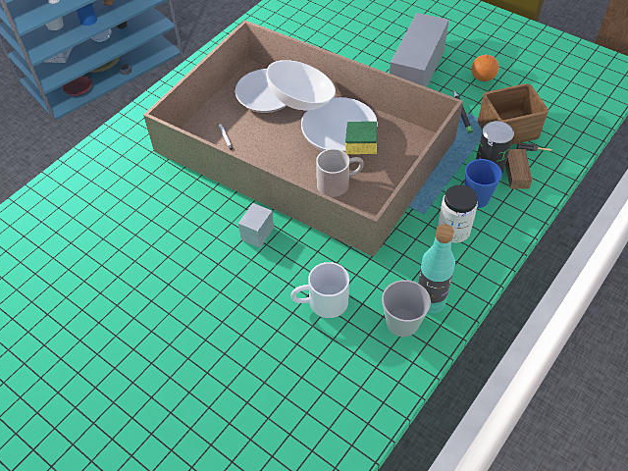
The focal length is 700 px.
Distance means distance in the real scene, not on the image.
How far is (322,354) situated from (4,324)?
645 millimetres

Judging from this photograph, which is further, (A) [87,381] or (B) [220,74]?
(B) [220,74]

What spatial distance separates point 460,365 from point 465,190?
2.794 ft

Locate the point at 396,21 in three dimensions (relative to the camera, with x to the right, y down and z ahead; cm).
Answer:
(23.0, -59.6, 194.8)

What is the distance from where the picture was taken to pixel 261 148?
1.661 meters

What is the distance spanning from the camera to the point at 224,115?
1733 millimetres

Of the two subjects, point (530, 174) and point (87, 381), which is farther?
point (530, 174)

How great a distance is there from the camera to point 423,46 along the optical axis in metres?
1.724

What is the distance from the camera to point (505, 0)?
2.614 meters

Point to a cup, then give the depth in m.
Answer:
(404, 306), 1.384 m

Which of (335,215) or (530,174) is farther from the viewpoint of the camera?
(530,174)

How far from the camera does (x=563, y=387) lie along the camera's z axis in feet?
6.776

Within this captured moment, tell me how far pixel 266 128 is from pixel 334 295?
0.558 meters

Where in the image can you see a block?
(256,225)

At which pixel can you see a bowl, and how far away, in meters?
(299, 84), 1.712 meters

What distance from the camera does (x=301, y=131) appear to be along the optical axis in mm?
1691

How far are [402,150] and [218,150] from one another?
439mm

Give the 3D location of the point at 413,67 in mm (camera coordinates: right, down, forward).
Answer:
(238, -403, 1679)

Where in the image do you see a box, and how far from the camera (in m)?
(420, 49), 1.718 m

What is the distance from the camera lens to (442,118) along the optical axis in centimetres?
163.4

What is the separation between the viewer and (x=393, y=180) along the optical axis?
62.68 inches
